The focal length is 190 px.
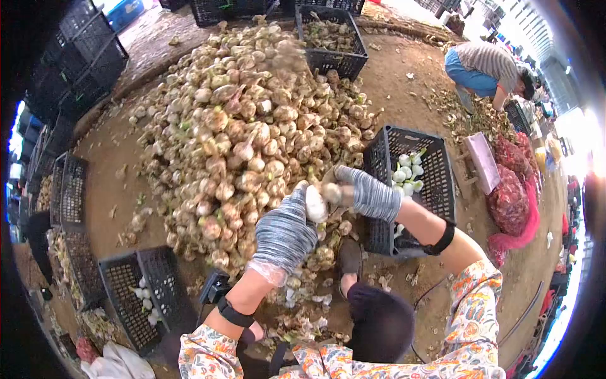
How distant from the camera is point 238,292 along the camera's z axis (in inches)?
10.01

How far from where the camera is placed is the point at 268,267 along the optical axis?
0.24 metres

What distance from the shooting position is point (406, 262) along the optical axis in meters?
0.72

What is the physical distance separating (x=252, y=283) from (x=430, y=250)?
290mm

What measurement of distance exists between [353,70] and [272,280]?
0.93 metres

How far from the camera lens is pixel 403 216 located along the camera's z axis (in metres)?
0.26

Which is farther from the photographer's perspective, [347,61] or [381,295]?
[347,61]

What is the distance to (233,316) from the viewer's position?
233mm

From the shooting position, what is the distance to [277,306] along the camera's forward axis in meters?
0.66

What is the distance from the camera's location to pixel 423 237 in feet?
0.84

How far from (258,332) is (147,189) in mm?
790

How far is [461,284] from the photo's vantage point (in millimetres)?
216

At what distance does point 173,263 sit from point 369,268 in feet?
2.60

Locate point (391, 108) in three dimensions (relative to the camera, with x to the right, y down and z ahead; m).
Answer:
(0.478, -0.450, 0.894)

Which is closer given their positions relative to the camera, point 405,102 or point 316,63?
point 316,63

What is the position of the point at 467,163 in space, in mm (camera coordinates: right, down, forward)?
(993, -175, 840)

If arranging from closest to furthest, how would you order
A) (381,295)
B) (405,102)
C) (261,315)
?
1. (381,295)
2. (261,315)
3. (405,102)

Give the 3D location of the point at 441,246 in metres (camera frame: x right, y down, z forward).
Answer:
(0.225, 0.087, 0.246)

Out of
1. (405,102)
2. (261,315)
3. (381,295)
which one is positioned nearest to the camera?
(381,295)

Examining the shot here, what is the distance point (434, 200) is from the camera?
2.169 feet

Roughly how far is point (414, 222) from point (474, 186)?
3.252 ft

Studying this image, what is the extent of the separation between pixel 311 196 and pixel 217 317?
0.817 feet
